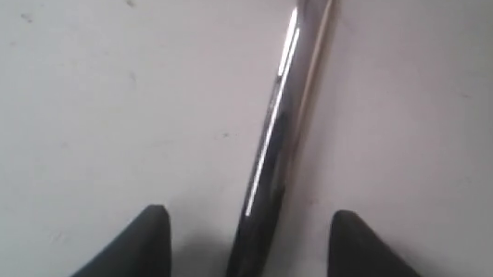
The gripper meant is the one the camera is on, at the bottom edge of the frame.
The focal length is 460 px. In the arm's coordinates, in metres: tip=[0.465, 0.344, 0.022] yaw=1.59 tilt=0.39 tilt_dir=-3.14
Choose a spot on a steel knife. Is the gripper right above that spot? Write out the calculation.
Steel knife: at (280, 108)
Going straight down, the gripper lands at: (252, 255)
Gap right in the picture ≈ 0.007 m
Gap up in the picture ≈ 0.043 m
Picture right, in the arm's axes = (cos(yaw), sin(yaw)) = (cos(1.59), sin(1.59)) = (-0.019, 1.000)
Picture up, in the arm's axes = (-sin(yaw), cos(yaw)) = (-1.000, -0.019)
Move = gap right · picture right + gap up · picture up = 0.007 · (-0.019, 1.000) + 0.043 · (-1.000, -0.019) = (-0.043, 0.006) m
Target = tip + move = (0.465, 0.344) + (-0.043, 0.006) = (0.422, 0.350) m
Length of the move = √((-0.043)² + 0.006²) = 0.043 m
Lined up (within 0.02 m)? 0.043 ≥ 0.02, so no
